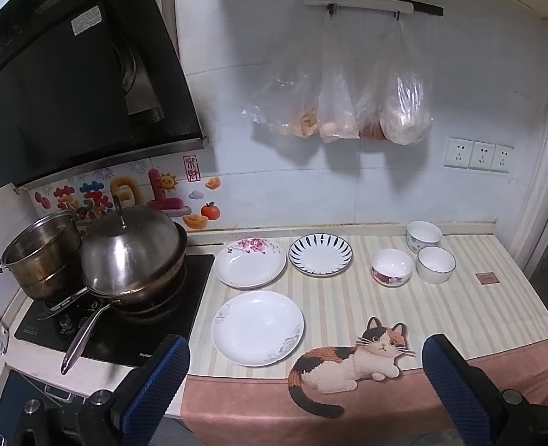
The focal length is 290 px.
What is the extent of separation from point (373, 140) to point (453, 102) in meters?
0.262

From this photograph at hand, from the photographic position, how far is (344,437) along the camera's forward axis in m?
0.458

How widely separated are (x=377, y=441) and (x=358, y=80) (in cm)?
84.7

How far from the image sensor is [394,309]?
0.632 m

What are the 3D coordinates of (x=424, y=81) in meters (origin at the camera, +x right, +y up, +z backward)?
(0.329, 0.333, -0.524)

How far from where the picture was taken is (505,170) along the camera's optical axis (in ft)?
2.292

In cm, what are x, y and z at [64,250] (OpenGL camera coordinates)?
(-63.7, -6.3, -68.7)

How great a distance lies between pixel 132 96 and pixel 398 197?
797 mm

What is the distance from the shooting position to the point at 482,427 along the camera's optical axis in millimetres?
50

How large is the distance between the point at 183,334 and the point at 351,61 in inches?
29.79

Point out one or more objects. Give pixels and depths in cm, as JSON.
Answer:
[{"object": "flowered plate", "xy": [249, 262], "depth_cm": 83.6}, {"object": "dark-rimmed white bowl", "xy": [436, 264], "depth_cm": 68.7}, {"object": "lidded pan", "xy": [133, 259], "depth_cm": 58.3}, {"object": "blue-striped plate", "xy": [322, 255], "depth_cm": 82.9}, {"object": "striped cloth", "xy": [465, 310], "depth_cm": 59.0}, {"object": "plain white plate", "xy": [257, 327], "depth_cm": 63.7}]

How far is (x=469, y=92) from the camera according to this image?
59.2cm

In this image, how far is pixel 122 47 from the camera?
0.461 m

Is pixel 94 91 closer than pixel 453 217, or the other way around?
pixel 94 91

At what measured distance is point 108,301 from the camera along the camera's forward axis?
21.83 inches

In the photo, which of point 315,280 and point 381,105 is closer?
point 381,105

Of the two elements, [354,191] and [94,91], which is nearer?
[94,91]

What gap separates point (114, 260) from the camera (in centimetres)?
56.8
